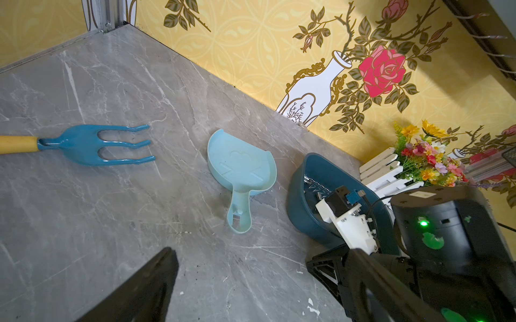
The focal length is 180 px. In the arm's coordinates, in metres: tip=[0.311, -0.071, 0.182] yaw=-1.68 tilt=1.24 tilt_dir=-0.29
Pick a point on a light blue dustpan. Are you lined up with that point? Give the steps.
Light blue dustpan: pixel (242, 165)
Going straight down, the gripper lands at: (187, 295)
Error right in the image ≈ 0.056 m
Error up in the image ≈ 0.203 m
Image right, in the arm's axes = (cos(yaw), sin(yaw)) = (cos(-1.68), sin(-1.68)) = (-0.109, -0.994)
Image up, in the arm's axes = (-sin(yaw), cos(yaw)) = (0.994, -0.109)
Move = error right * image right + error up * image up = 0.056 * (-0.109, -0.994) + 0.203 * (0.994, -0.109) = (0.196, -0.078) m
Target = tip + move = (0.311, -0.071) + (0.196, -0.078) = (0.507, -0.149) m
Distance to move = sqrt(0.196^2 + (-0.078)^2) = 0.211 m
Lined up (within 0.02 m)? 0.211 >= 0.02, so no
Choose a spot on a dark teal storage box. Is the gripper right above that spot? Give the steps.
Dark teal storage box: pixel (318, 168)
Going straight down, the gripper lands at: (187, 295)
Error right in the image ≈ 0.232 m
Error up in the image ≈ 0.237 m
Image right, in the arm's axes = (cos(yaw), sin(yaw)) = (cos(-1.68), sin(-1.68)) = (-0.109, -0.994)
Image up, in the arm's axes = (-sin(yaw), cos(yaw)) = (0.994, -0.109)
Move = error right * image right + error up * image up = 0.232 * (-0.109, -0.994) + 0.237 * (0.994, -0.109) = (0.210, -0.256) m
Target = tip + move = (0.311, -0.071) + (0.210, -0.256) = (0.521, -0.327) m
Distance to move = sqrt(0.210^2 + (-0.256)^2) = 0.331 m
Lined up (within 0.02 m)? 0.331 >= 0.02, so no
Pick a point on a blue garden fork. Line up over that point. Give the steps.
Blue garden fork: pixel (79, 142)
Going straight down, the gripper lands at: (187, 295)
Error right in the image ≈ -0.180 m
Error up in the image ≈ 0.142 m
Image right, in the arm's axes = (cos(yaw), sin(yaw)) = (cos(-1.68), sin(-1.68)) = (-0.109, -0.994)
Image up, in the arm's axes = (-sin(yaw), cos(yaw)) = (0.994, -0.109)
Move = error right * image right + error up * image up = -0.180 * (-0.109, -0.994) + 0.142 * (0.994, -0.109) = (0.161, 0.163) m
Target = tip + move = (0.311, -0.071) + (0.161, 0.163) = (0.472, 0.092) m
Distance to move = sqrt(0.161^2 + 0.163^2) = 0.229 m
Lined up before the move (within 0.02 m)? 0.229 >= 0.02, so no
